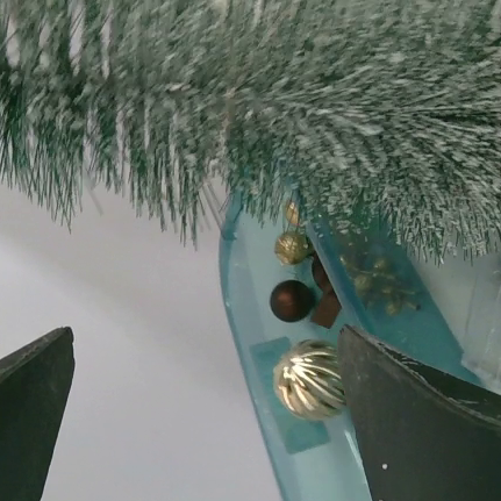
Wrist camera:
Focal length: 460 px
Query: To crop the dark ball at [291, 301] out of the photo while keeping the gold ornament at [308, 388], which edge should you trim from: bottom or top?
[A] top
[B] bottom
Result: A
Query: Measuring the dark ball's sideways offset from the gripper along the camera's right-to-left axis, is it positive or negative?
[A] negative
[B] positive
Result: A
